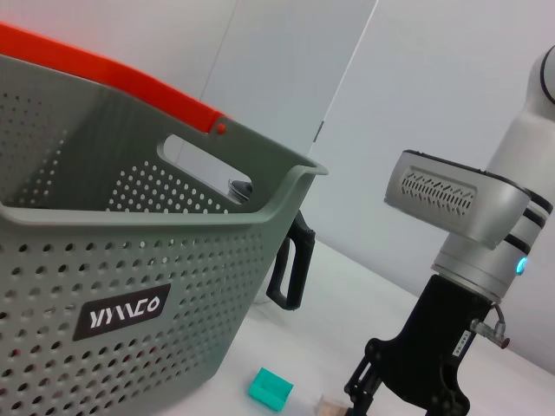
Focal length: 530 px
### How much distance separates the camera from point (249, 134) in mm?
Approximately 448 millimetres.

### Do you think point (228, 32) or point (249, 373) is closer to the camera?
I'd say point (249, 373).

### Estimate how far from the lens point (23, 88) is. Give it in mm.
Roughly 435 millimetres.

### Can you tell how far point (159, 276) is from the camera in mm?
279 millimetres, roughly.

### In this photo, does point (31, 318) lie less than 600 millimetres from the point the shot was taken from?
Yes

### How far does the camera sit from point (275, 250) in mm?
Roughly 393 millimetres.

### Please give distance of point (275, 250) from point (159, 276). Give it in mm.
That's roughly 130 millimetres.

